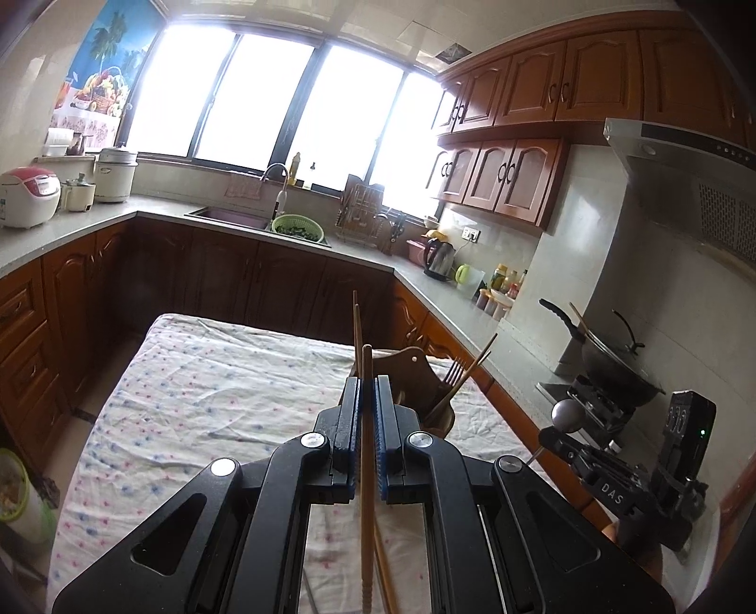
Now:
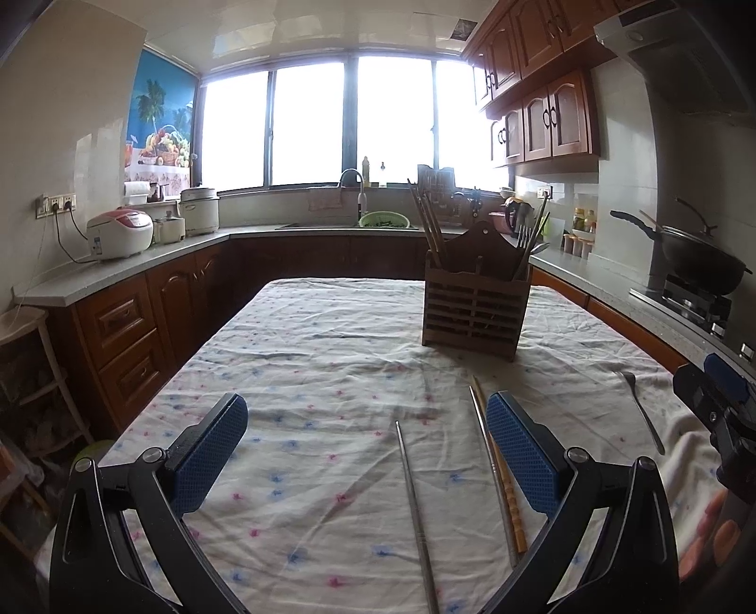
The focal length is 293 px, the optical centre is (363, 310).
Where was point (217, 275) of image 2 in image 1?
[116, 256]
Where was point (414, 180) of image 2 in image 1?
[340, 187]
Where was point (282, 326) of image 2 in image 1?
[175, 409]
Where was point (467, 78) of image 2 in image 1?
[433, 99]
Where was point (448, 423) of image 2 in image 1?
[347, 565]
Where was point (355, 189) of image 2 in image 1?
[278, 184]
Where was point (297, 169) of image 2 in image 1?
[226, 146]
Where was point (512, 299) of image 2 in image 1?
hidden
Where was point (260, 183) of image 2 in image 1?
[184, 153]
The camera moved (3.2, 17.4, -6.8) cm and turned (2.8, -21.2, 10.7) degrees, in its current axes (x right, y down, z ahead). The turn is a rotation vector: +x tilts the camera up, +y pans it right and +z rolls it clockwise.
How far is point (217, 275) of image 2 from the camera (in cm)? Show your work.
In image 1: (116, 256)
Lens distortion: too large to triangulate
Depth ≈ 143.7 cm
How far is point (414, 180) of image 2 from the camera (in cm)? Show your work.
In image 1: (340, 187)
Lens distortion: too large to triangulate
Depth ≈ 206.5 cm
